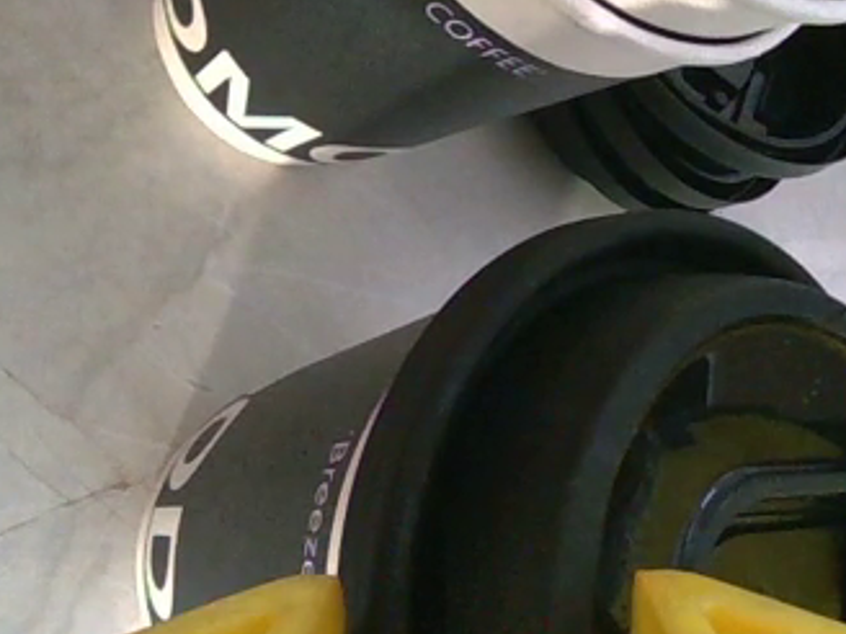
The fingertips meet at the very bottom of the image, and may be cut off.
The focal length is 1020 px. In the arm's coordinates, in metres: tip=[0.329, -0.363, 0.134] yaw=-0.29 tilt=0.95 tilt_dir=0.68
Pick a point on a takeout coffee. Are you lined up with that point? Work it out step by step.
Takeout coffee: pixel (519, 506)
Where the gripper would land if lowered vertically: (486, 631)
Offset right in the picture: about 0.002 m
Offset up in the picture: about 0.011 m
Picture right, in the arm's axes = (cos(yaw), sin(yaw)) = (cos(-0.29), sin(-0.29)) = (0.958, -0.286)
Picture up, in the arm's axes = (-sin(yaw), cos(yaw)) = (0.286, 0.958)
Move = offset right * picture right + offset up * picture up = 0.002 * (0.958, -0.286) + 0.011 * (0.286, 0.958) = (0.005, 0.010) m
Goal = tip + move = (0.329, -0.363) + (0.005, 0.010) = (0.334, -0.353) m
Distance to move = sqrt(0.005^2 + 0.010^2) = 0.011 m
Lined up (within 0.02 m)? 0.011 < 0.02, so yes
